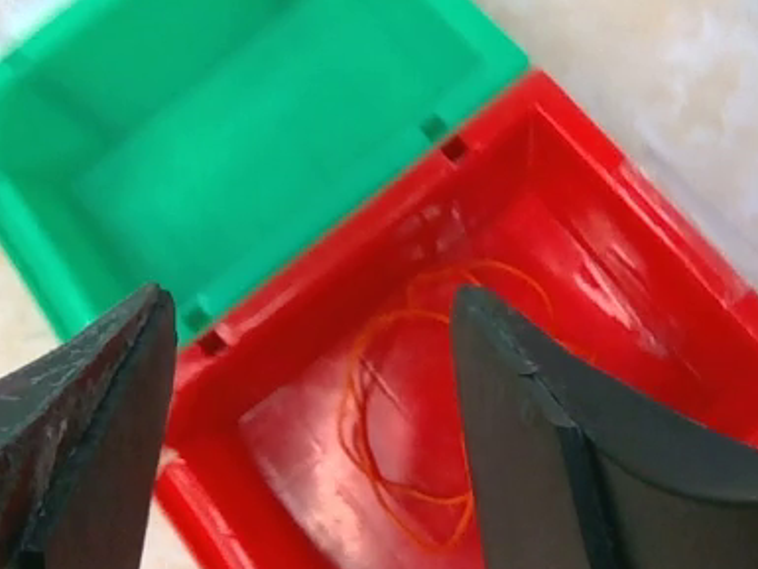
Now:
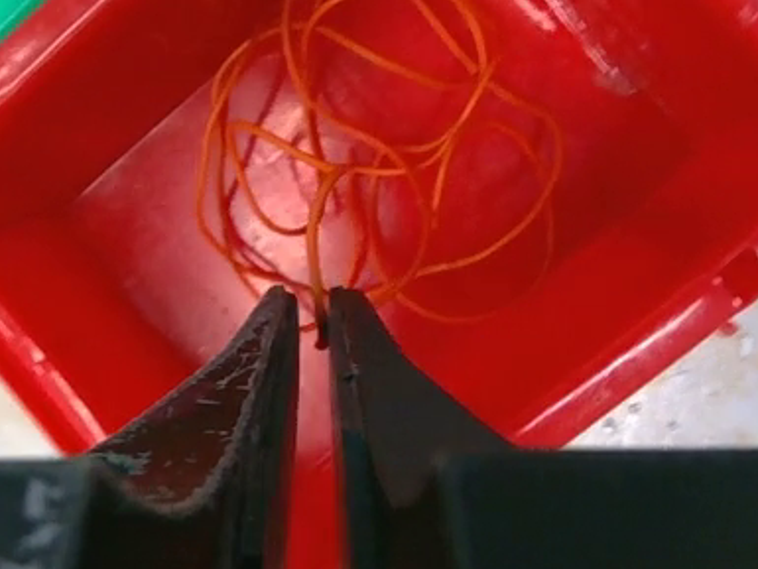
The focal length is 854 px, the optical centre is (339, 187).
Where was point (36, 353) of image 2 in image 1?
[224, 530]
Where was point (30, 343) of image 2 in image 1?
[220, 522]
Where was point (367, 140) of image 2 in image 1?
hidden
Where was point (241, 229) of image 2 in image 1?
[370, 446]
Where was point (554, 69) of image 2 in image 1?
[606, 335]
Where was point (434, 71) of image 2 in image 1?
hidden
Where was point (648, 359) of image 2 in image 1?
hidden
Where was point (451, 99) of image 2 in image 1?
hidden
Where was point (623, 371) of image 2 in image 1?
hidden
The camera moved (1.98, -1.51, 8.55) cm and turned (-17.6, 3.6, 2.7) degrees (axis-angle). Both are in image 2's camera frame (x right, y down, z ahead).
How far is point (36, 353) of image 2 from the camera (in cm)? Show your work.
Match in image 1: (224, 530)
Lens distortion: small
With the camera's turn undone = (224, 530) rotated by (17.6, -3.6, -2.7) degrees = (188, 259)
Parallax in x = 188 - 36 = 152 px
Pixels from centre = 188 - 339 = -151 px
Depth = (focal length * move right - pixels from centre * move ahead) / parallax = (854 * 1.98 - (-151) * 8.55) / 152 = (1690.92 - (-1291.05)) / 152 = 2981.97 / 152 = 19.6 cm
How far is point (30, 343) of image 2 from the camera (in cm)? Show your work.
Match in image 1: (220, 522)
Lens distortion: small
With the camera's turn undone = (220, 522) rotated by (17.6, -3.6, -2.7) degrees = (184, 252)
Parallax in x = 184 - 30 = 154 px
Pixels from centre = 184 - 339 = -155 px
Depth = (focal length * move right - pixels from centre * move ahead) / parallax = (854 * 1.98 - (-155) * 8.55) / 154 = (1690.92 - (-1325.25)) / 154 = 3016.17 / 154 = 19.6 cm
